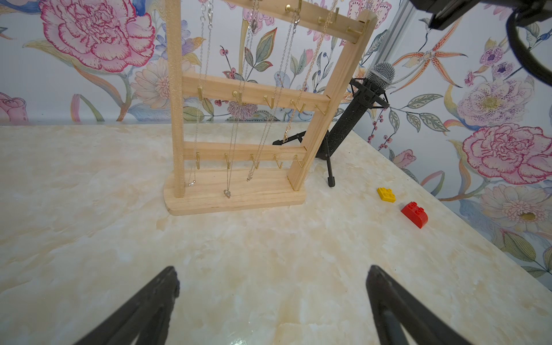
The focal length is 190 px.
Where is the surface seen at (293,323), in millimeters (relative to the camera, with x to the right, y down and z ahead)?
(24, 172, 229)

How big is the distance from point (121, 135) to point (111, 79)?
0.359 ft

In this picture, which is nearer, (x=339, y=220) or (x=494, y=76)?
(x=339, y=220)

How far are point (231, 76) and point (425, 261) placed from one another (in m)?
0.552

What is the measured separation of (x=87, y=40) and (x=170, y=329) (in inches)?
17.79

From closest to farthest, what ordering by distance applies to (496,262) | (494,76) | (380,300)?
(380,300), (496,262), (494,76)

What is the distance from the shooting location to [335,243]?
1.074 ft

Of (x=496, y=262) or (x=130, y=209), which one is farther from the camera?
(x=496, y=262)

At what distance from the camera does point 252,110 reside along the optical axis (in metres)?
0.575

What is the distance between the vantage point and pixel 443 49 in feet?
1.775

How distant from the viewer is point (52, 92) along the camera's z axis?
363 mm

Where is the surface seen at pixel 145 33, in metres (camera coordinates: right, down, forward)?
(-0.244, -0.240, 0.368)

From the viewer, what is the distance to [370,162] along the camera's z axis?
1.876 feet

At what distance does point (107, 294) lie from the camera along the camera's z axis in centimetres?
20.5

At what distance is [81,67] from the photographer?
1.177ft

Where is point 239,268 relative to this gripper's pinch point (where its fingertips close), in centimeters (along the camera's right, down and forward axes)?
(-4.6, 7.5, 16.3)

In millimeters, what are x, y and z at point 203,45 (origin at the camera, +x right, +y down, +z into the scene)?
(-151, -250, 421)

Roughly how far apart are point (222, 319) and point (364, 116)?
77.6 cm

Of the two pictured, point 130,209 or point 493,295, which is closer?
point 130,209

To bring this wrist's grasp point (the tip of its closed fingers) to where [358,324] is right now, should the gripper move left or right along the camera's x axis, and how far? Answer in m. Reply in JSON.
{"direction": "right", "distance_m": 0.108}

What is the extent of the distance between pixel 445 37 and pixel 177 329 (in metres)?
0.830

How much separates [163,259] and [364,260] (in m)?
0.300

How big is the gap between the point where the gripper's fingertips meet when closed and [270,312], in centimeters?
17.6

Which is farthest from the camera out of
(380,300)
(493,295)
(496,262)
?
(496,262)

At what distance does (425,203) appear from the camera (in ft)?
1.600

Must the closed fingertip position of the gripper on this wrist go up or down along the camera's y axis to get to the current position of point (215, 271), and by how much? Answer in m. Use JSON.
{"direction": "down", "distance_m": 0.074}

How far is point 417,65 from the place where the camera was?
23.55 inches
